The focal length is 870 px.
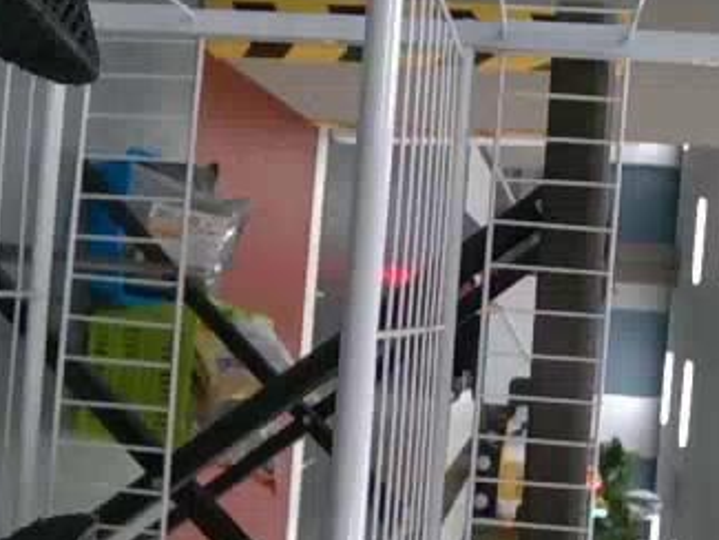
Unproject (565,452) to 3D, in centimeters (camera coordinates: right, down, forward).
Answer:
(12.6, 11.2, 51.9)

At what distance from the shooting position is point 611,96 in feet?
1.70

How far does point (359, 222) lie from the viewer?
29.0 centimetres

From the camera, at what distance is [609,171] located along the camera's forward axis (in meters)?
0.52

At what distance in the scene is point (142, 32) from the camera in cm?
58.3

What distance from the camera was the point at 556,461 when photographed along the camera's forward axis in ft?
1.71

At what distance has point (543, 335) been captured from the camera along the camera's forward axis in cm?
52.9

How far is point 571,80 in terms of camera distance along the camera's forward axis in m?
0.53

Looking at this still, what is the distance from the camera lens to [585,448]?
51.5 centimetres

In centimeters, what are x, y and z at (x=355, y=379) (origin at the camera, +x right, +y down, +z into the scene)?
(-0.1, 3.6, 28.6)

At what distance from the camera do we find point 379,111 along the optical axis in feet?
0.95
